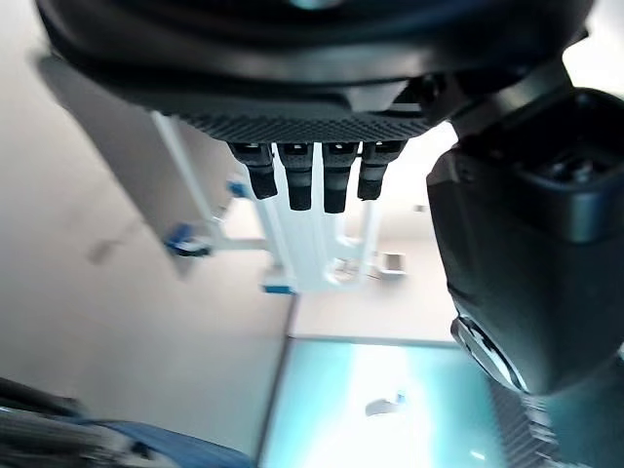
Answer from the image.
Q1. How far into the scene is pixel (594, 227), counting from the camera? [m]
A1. 0.07 m

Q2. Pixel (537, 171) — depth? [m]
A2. 0.07 m

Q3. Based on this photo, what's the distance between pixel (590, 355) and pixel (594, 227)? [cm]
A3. 5 cm

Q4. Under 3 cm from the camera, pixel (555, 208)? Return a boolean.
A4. false

